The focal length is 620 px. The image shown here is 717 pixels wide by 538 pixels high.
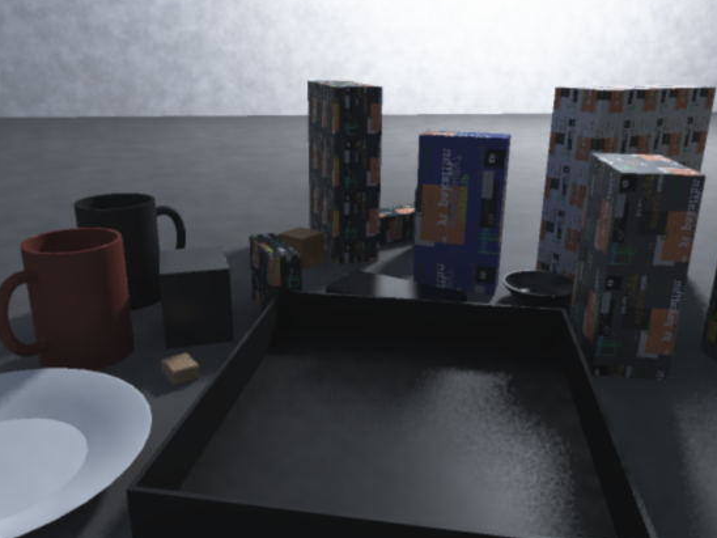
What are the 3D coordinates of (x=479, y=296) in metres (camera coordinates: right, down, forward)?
(0.132, 0.030, 0.679)

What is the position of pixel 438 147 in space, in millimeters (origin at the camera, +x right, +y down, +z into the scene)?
(84, -127, 651)

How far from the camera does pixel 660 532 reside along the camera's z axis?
0.347 meters

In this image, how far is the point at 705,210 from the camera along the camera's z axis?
1.070 meters

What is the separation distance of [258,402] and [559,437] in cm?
21.5

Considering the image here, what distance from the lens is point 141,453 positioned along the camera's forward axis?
0.408 meters

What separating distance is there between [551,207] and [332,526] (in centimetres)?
51.4

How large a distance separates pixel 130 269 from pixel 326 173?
0.919ft

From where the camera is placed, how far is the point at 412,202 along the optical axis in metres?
1.107

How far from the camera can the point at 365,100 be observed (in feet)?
2.365

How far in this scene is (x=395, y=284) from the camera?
2.255 ft

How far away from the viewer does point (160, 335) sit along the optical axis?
0.577 m

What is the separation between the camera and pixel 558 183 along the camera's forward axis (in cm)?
70.1

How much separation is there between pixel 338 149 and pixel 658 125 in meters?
0.355

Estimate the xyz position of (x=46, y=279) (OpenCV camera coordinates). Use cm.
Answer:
(-24.3, 0.8, 48.1)

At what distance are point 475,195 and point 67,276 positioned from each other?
0.399 m

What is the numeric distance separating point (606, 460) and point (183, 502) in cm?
24.1

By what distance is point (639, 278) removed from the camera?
484mm
